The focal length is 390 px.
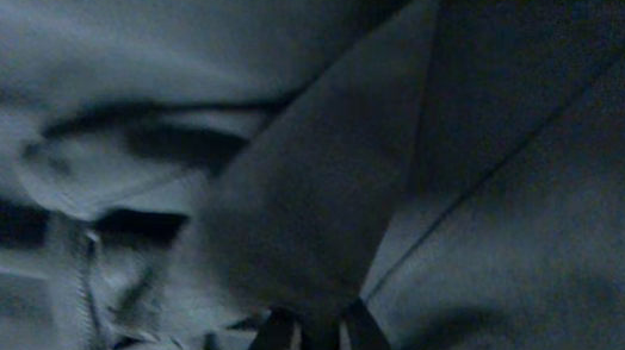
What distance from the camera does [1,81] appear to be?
12.2 cm

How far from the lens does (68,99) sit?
12.1 centimetres

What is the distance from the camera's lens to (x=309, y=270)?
0.093 meters

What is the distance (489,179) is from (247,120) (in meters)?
0.072

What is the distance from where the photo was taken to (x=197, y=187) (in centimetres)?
11.2

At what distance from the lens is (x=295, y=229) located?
3.77 inches

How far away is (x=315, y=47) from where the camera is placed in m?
0.108

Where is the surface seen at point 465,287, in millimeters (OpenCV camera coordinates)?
(46, 33, 113)

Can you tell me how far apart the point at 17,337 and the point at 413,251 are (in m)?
0.143

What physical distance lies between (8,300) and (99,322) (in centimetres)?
4.0

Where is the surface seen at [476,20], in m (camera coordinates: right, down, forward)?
(0.043, -0.040, 0.099)

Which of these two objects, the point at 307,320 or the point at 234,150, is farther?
the point at 234,150

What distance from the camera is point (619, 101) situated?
10.1 centimetres

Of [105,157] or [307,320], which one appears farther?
[105,157]

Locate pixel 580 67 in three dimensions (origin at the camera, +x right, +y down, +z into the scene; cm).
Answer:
(7.1, -2.9, 10.1)

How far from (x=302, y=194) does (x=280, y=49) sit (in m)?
0.042

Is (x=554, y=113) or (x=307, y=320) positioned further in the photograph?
(x=554, y=113)

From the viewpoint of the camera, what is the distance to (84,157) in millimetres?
116

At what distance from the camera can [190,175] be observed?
0.366 feet

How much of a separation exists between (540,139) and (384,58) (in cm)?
5.0
